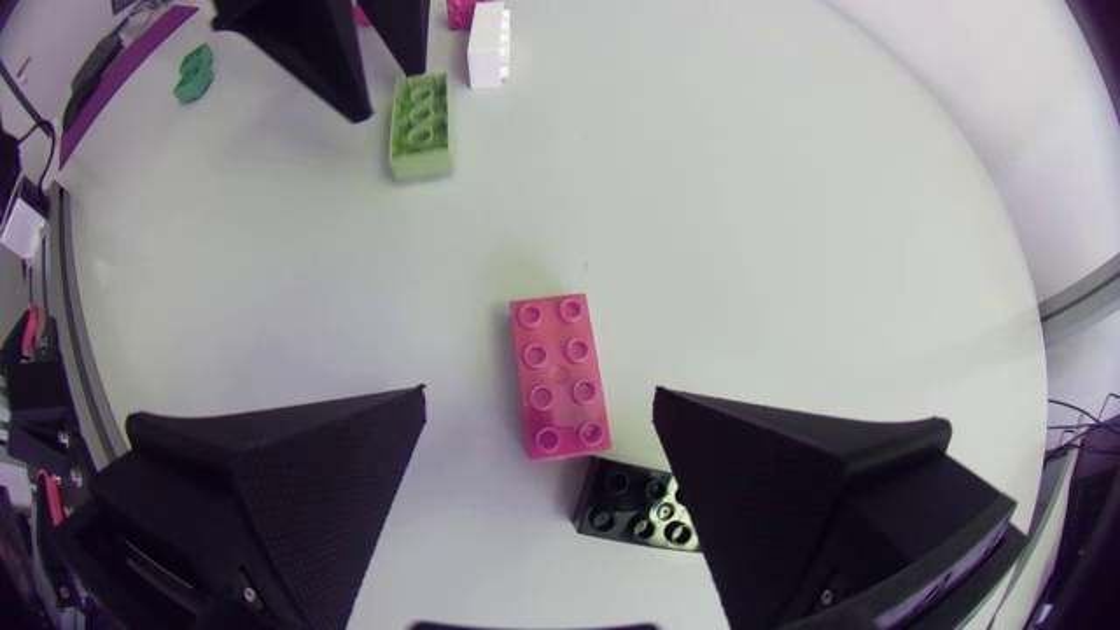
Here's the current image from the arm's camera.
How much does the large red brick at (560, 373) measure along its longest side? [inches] 2.5 in.
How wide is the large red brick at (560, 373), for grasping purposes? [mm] 31 mm.
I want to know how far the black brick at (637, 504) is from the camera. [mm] 131 mm.
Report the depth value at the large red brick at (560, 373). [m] 0.149 m.
